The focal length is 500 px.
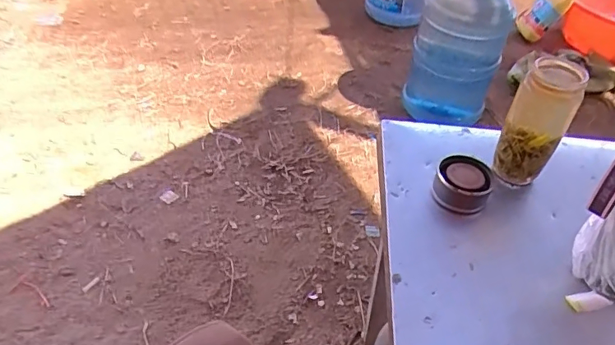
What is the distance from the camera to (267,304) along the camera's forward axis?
106.6cm

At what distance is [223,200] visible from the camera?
4.241 feet

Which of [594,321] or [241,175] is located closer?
[594,321]

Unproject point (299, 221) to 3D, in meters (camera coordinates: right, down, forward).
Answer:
(-0.017, 0.126, 1.259)

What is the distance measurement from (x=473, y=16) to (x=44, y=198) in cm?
124.0

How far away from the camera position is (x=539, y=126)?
585mm

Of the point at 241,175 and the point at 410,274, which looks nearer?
the point at 410,274

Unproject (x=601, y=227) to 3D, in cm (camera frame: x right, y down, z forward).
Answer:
(29.5, 5.5, 48.1)

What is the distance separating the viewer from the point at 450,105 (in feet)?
5.395

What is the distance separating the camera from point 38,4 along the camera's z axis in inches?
85.25

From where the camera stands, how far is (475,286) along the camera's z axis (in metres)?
0.505

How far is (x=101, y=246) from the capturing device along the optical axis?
1.180 meters

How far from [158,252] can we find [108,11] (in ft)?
4.074

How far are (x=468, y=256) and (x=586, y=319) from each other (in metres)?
0.134

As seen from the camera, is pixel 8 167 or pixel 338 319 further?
pixel 8 167

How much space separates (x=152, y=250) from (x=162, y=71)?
33.38 inches

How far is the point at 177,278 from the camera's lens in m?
1.102

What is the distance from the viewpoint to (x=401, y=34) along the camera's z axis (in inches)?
83.01

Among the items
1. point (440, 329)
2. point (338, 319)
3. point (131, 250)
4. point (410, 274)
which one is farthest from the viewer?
point (131, 250)

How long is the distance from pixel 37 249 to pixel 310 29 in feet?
4.376

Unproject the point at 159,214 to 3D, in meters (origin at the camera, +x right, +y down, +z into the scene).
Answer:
(-0.358, 0.107, 1.249)

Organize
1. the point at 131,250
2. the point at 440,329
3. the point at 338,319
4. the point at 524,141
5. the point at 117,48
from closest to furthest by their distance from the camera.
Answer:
the point at 440,329 < the point at 524,141 < the point at 338,319 < the point at 131,250 < the point at 117,48

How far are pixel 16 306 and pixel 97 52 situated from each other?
1081 mm
